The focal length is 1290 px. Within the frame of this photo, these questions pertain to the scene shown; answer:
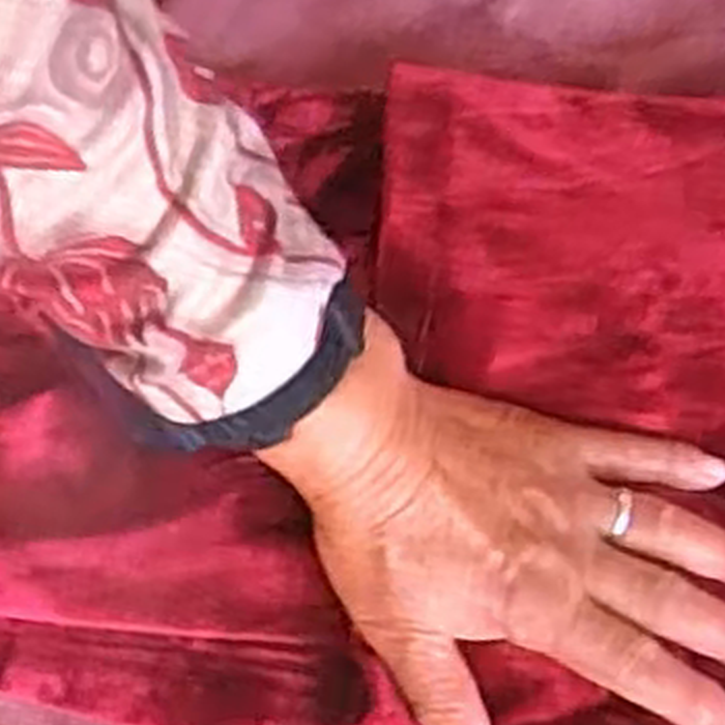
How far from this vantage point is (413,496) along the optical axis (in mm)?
412

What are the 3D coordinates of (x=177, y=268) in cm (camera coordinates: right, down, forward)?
(-4.9, -2.5, 34.1)

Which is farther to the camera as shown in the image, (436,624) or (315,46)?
(315,46)

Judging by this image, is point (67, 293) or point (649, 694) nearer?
point (67, 293)

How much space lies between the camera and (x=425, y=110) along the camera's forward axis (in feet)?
1.610

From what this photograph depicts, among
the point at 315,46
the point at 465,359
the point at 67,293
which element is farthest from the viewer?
the point at 315,46

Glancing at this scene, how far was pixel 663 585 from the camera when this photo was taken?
0.441 m

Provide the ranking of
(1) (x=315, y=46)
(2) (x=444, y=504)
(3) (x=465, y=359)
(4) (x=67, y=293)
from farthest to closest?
1. (1) (x=315, y=46)
2. (3) (x=465, y=359)
3. (2) (x=444, y=504)
4. (4) (x=67, y=293)

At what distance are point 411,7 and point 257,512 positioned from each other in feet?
0.722

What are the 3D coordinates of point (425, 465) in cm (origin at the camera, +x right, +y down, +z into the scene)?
(2.0, 3.3, 41.3)

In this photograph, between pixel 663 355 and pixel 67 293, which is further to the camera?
pixel 663 355

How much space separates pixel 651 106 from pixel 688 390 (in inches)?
4.47

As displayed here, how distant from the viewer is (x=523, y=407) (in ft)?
1.518

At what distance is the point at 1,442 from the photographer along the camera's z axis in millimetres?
436

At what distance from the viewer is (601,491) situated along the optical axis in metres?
0.449

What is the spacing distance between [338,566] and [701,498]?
0.442ft

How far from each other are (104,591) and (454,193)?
187 mm

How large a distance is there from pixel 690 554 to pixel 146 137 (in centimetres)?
23.8

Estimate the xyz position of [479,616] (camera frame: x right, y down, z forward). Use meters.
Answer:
(0.038, 0.083, 0.421)

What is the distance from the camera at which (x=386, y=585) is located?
418 mm

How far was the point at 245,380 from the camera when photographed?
0.369 metres

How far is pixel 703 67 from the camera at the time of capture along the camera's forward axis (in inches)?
21.47

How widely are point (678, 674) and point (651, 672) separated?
1.2 cm
